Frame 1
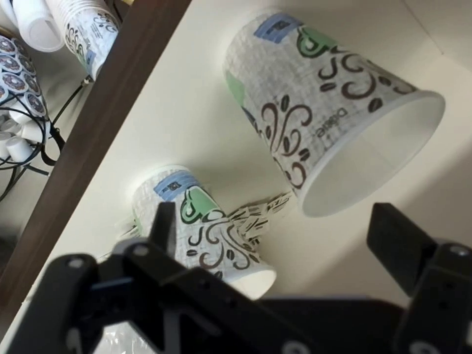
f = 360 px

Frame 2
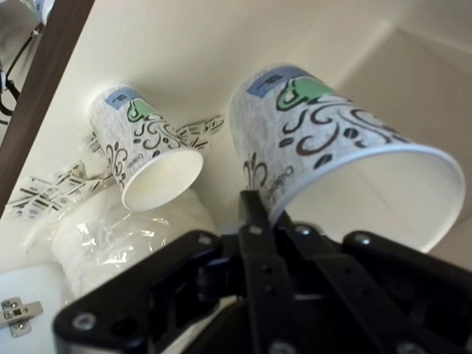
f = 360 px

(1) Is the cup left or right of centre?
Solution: Left
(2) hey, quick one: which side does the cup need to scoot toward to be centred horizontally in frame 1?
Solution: Left
